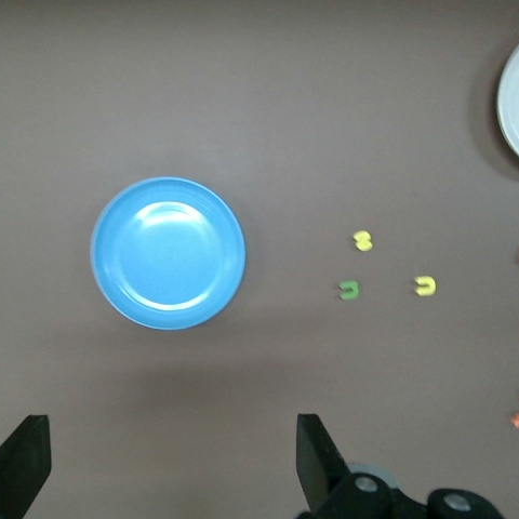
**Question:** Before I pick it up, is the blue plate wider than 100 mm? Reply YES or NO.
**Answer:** YES

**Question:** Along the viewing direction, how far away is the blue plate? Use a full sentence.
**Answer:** The picture puts the blue plate at a depth of 560 mm.

